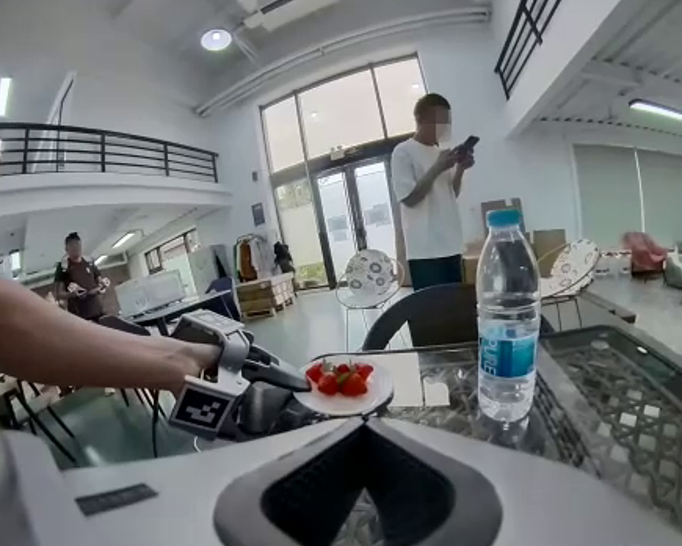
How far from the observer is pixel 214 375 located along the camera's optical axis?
23.4cm

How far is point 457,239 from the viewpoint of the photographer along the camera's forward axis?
3.725ft

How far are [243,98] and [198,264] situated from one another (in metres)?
3.634

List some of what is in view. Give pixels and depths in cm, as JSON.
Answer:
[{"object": "plate", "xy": [342, 402], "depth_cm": 28.7}]

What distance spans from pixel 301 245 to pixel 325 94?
3007mm

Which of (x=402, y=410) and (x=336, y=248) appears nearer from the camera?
(x=402, y=410)

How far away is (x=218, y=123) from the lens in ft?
15.387

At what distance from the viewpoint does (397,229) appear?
3.990 metres

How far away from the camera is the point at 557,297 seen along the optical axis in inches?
35.16

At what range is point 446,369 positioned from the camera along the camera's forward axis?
0.327 metres

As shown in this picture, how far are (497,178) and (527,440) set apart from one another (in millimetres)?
4116

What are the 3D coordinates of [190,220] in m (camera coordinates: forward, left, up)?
(5.302, 3.612, 1.310)

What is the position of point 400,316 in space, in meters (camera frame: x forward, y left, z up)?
(0.720, -0.187, -0.135)

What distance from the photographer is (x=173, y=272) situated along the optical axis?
164.7 cm

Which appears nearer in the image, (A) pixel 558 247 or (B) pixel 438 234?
(B) pixel 438 234

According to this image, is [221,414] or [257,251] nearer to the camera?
[221,414]

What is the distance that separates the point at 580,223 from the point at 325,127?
4827 millimetres

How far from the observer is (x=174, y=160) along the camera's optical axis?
3.838 meters
